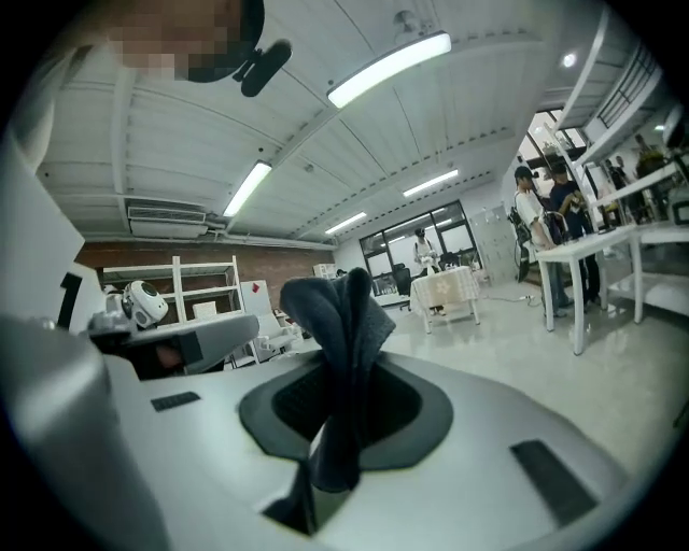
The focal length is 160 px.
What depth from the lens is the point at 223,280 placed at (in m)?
2.845

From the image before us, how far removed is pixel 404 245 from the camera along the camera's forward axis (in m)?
4.685

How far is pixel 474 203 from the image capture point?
3543 millimetres

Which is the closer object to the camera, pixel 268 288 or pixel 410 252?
pixel 268 288

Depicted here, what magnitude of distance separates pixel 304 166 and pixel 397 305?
451.2 cm

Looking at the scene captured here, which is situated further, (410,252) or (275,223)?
(410,252)

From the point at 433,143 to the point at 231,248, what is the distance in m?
4.511

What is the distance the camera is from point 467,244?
152.55 inches

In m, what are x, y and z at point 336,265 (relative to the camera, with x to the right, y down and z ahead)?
(-0.449, -0.236, 5.859)

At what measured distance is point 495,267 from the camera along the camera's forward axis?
10.674ft

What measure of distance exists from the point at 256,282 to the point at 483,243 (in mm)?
5315

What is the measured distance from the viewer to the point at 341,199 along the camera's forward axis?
11.589 feet

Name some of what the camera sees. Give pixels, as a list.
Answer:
- cloth (342, 322)

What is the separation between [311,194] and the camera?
3019 mm

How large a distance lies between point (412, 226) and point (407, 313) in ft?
8.296

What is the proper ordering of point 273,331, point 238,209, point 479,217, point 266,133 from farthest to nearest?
1. point 479,217
2. point 273,331
3. point 238,209
4. point 266,133

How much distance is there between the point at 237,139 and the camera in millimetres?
1370

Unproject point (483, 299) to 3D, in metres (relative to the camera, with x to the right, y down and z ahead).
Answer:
(2.606, 0.541, 2.592)
